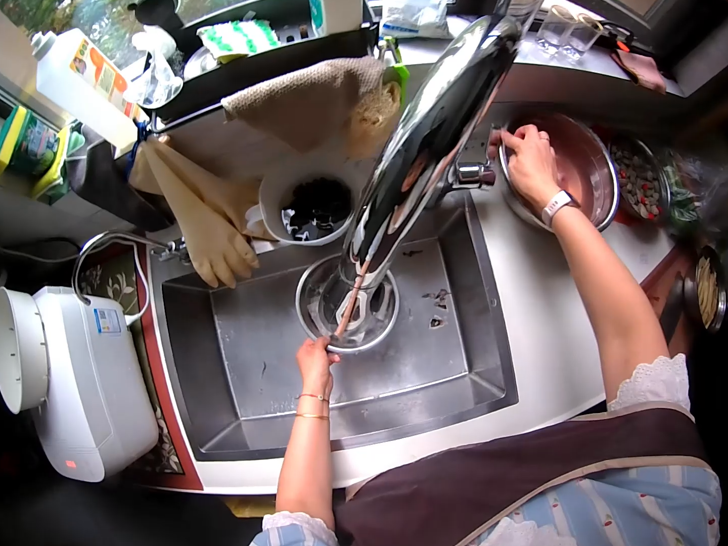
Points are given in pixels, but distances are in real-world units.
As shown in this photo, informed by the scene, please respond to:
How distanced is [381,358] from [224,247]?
42.8 cm

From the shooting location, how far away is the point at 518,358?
49.6cm

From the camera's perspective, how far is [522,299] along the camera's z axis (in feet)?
1.681

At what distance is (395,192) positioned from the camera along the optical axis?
0.425ft

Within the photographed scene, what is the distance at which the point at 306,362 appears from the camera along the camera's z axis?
0.516m

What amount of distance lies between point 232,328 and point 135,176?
0.468 meters

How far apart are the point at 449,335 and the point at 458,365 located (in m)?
0.076

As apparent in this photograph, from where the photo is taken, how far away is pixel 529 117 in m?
0.466

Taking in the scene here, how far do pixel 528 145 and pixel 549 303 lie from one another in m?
0.299

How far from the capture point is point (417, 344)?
2.354 ft

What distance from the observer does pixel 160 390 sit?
0.502 meters

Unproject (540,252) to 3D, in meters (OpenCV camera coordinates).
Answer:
(0.335, -0.041, 0.526)

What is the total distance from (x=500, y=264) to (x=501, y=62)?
462 millimetres

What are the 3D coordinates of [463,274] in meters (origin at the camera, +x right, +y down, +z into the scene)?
(0.244, 0.004, 0.740)

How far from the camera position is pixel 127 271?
1.744ft

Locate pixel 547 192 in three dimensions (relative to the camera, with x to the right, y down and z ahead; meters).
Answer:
(0.238, -0.106, 0.346)

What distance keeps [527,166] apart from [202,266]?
0.524 metres

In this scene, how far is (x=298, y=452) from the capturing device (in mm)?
404
